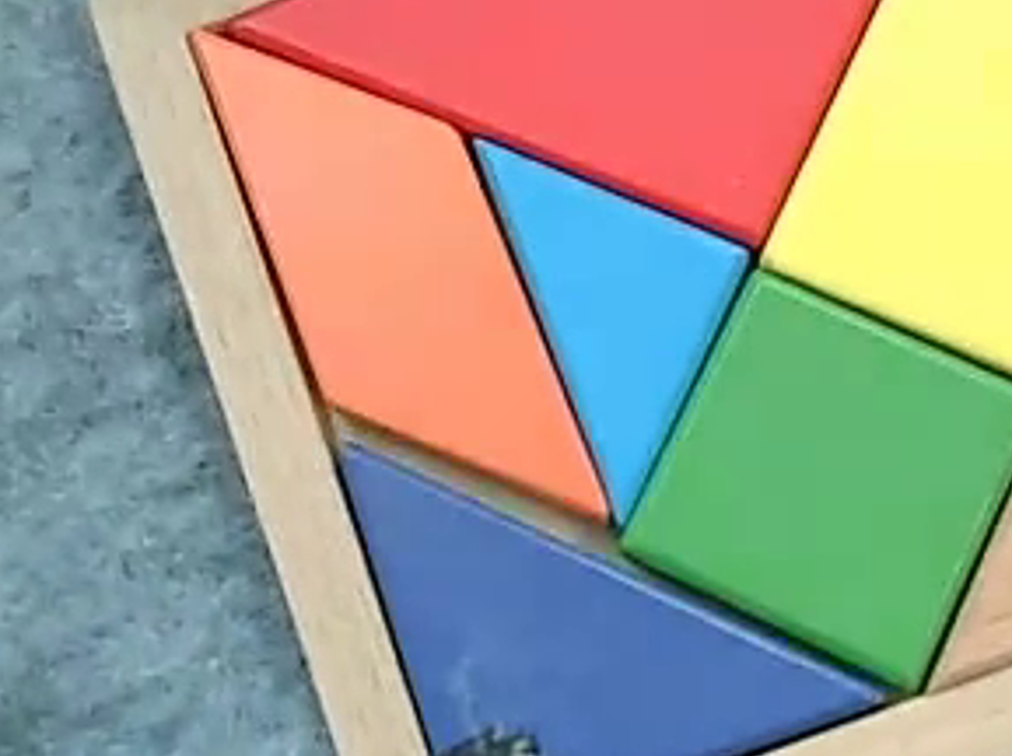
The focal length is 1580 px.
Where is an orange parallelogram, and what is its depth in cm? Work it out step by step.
Location: (400, 278)
Edges: (293, 322), (501, 239)
Span in pixels = sqrt((501 - 293)^2 + (322 - 239)^2) = 224 px
Real span: about 2.5 cm
Depth = focal length * real span / span in pixels = 1580 * 2.5 / 224 = 17.6 cm
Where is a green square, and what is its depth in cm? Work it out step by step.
Location: (838, 463)
Edges: (682, 408), (980, 548)
Span in pixels = sqrt((980 - 682)^2 + (548 - 408)^2) = 329 px
Real span: about 3.5 cm
Depth = focal length * real span / span in pixels = 1580 * 3.5 / 329 = 16.8 cm
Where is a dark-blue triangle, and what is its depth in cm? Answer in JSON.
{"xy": [576, 638], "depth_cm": 17.3}
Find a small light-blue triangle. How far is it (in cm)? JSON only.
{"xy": [628, 309], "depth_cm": 17.7}
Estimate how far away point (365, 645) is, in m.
0.175
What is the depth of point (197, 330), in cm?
18.2
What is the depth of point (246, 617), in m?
0.185
